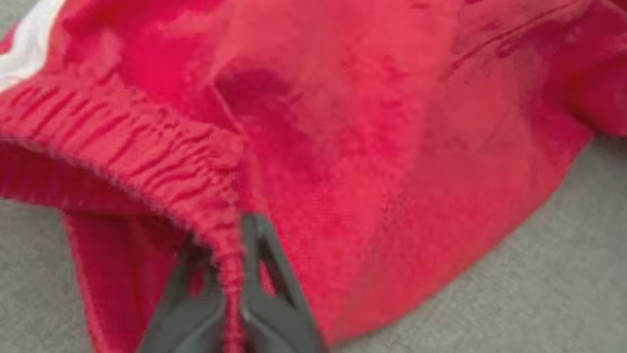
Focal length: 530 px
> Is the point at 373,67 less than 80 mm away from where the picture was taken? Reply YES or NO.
NO
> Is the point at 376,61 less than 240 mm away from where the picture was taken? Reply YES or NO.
YES
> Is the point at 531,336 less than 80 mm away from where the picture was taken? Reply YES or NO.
NO
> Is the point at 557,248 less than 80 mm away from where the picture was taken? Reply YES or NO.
NO
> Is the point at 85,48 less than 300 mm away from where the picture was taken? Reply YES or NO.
YES
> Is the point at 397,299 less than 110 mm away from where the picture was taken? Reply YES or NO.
NO
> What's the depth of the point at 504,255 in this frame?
about 190 mm
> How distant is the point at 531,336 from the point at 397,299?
about 46 mm
